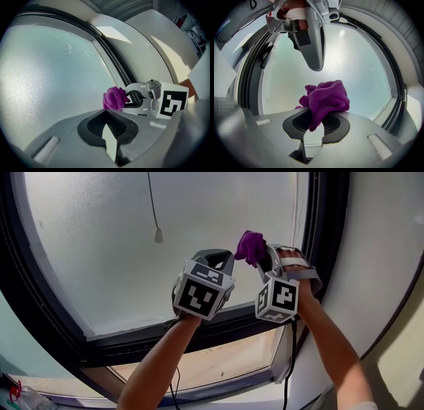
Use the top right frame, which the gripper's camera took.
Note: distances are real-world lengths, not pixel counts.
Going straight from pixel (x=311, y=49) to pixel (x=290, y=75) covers 0.125 m.
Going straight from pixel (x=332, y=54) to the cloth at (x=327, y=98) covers 0.170 m.
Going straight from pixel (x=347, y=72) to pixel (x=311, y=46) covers 0.151 m.
